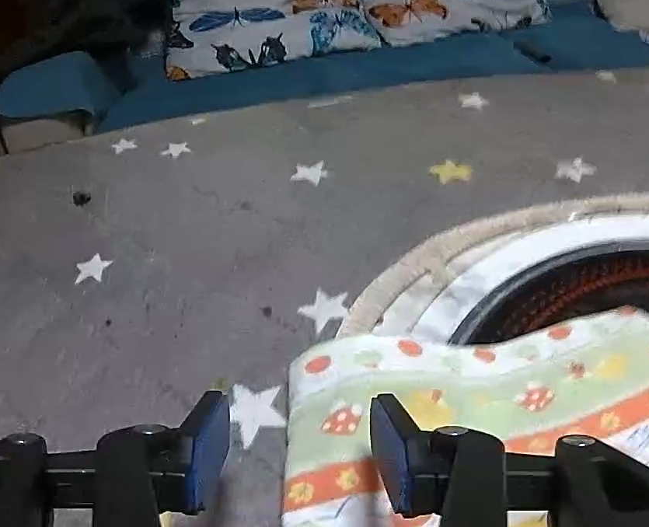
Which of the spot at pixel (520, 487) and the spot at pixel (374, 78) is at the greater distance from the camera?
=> spot at pixel (374, 78)
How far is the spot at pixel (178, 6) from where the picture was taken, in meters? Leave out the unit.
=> 1.57
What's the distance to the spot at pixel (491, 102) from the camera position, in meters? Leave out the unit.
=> 0.40
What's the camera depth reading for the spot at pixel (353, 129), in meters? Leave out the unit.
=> 0.39
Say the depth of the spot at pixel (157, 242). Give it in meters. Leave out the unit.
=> 0.31
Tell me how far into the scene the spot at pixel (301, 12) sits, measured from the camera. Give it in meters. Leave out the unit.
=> 1.55
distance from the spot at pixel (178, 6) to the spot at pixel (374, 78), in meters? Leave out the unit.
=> 0.69
